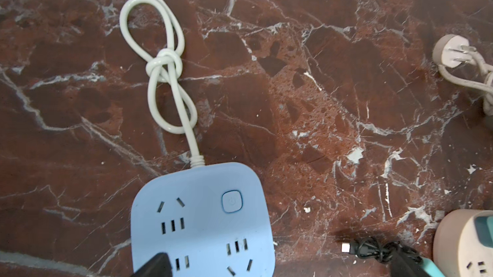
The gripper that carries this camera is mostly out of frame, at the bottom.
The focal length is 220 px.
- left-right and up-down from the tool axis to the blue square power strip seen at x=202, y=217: 0.058 m to the left; 0.036 m down
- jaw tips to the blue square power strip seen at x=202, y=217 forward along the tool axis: 0.063 m
